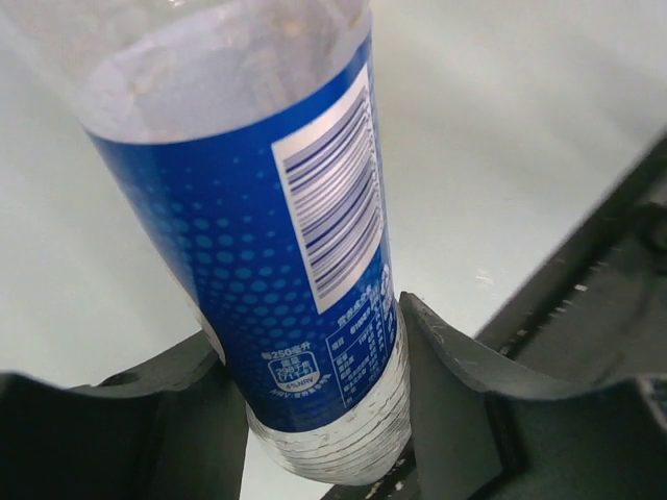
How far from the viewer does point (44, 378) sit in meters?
0.32

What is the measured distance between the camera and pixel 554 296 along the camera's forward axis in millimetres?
329

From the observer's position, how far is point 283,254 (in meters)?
0.07

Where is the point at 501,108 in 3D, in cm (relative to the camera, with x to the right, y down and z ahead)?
(14.1, -12.4, 34.7)

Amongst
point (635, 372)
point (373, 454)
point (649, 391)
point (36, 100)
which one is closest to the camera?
point (649, 391)

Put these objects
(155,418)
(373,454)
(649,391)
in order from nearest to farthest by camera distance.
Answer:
(649,391)
(155,418)
(373,454)

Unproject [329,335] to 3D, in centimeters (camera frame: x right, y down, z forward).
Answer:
(-0.2, 1.8, 8.7)

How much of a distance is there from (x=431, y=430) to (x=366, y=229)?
5.6 cm

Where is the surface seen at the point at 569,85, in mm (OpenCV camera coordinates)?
(202, -145, 350)

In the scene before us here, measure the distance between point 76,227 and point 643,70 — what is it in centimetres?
50.4

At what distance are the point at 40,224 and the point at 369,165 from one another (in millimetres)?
364

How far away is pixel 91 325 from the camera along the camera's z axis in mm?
327

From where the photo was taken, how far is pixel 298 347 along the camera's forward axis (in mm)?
86

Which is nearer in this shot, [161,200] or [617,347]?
[161,200]

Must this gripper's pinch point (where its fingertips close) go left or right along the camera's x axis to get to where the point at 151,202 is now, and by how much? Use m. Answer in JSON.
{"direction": "left", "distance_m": 0.028}

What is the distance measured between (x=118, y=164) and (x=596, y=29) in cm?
43.5

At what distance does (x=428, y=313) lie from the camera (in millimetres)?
121

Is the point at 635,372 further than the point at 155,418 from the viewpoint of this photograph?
Yes

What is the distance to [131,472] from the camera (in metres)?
0.06

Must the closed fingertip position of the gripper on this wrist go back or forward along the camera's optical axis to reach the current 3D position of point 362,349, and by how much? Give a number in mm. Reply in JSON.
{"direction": "back", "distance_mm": 53}

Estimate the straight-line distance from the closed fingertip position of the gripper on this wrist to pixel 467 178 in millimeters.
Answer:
235

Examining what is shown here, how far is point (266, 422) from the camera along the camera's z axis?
0.11 metres

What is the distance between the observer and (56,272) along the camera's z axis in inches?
13.08

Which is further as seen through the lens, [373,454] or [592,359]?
[592,359]

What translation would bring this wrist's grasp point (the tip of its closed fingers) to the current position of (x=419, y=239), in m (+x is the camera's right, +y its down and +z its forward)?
(0.069, -0.029, 0.185)

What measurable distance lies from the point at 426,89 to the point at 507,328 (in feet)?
0.69

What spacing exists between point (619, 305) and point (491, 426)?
33.3 centimetres
